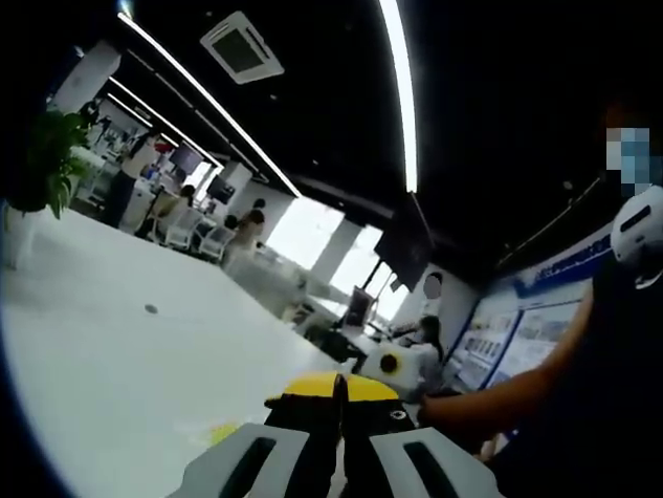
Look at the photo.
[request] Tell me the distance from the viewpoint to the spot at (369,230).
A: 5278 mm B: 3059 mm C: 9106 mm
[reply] A
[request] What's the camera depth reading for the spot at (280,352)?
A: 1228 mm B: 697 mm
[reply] B
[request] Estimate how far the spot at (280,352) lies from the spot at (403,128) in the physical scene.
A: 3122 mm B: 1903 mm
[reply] B
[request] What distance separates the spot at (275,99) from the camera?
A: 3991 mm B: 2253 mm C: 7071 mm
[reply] B
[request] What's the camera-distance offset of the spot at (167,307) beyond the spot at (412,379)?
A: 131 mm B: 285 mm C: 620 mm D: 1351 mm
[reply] B
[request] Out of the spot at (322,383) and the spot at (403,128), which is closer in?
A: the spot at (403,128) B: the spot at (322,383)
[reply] B
